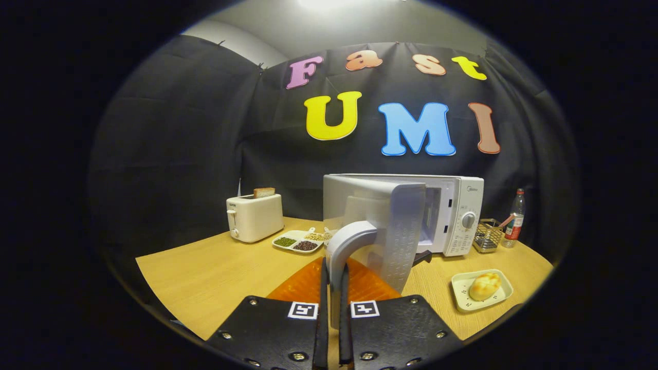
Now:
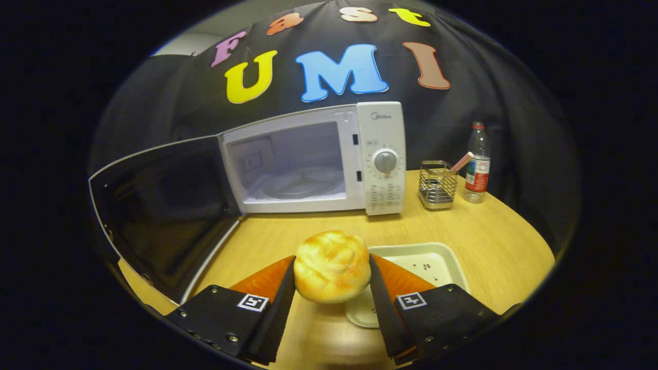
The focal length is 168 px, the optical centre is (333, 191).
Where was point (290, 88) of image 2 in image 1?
[371, 136]
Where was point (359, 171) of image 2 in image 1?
[446, 226]
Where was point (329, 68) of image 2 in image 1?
[409, 124]
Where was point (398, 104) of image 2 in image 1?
[482, 180]
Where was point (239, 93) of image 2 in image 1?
[321, 129]
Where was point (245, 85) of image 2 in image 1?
[328, 122]
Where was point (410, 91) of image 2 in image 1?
[470, 155]
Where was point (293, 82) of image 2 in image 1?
[374, 131]
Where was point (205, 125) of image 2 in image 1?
[275, 150]
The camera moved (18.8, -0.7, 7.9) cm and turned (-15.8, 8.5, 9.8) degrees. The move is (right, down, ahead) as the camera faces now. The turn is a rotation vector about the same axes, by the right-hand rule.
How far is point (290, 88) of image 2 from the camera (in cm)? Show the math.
Match in image 1: (371, 136)
Lens distortion: too large to triangulate
Depth by eye ≈ 53.6 cm
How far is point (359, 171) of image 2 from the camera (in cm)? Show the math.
Match in image 1: (446, 226)
Lens distortion: too large to triangulate
Depth by eye ≈ 30.2 cm
